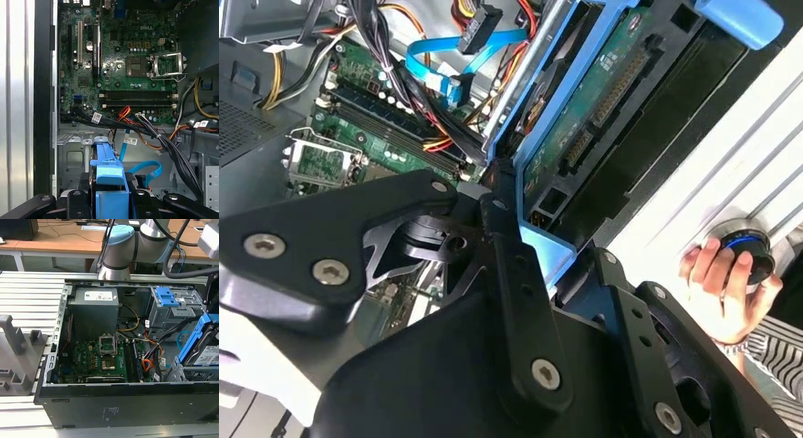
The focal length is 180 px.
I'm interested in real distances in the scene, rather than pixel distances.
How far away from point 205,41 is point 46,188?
329mm

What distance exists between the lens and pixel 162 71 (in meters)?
0.389

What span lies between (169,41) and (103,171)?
353mm

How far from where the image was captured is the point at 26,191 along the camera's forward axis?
1.213 feet

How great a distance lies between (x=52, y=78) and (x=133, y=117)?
0.565ft

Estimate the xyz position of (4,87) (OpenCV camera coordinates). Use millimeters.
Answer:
(-225, -47, 371)

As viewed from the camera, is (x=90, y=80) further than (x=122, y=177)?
Yes

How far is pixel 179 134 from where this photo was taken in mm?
368

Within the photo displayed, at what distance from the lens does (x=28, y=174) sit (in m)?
0.372

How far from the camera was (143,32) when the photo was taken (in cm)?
38.9

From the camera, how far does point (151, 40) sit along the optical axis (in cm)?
39.0

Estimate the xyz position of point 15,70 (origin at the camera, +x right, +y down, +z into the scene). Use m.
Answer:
(-0.202, -0.083, 0.375)

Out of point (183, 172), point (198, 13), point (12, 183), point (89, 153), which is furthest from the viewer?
point (12, 183)

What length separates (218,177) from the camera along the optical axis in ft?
0.800

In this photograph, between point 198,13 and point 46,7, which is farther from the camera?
point 198,13

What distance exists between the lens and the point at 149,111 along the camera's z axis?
375 millimetres

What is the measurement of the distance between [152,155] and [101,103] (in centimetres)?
16.0

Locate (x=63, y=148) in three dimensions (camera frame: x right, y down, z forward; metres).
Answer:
(-0.097, 0.084, 0.377)

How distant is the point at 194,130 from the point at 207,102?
0.409 feet

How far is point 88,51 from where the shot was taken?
0.370 meters

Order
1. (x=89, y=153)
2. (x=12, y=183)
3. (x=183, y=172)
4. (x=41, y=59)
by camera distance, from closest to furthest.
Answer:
(x=41, y=59)
(x=89, y=153)
(x=183, y=172)
(x=12, y=183)

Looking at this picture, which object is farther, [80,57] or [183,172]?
[80,57]

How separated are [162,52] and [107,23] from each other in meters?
0.131
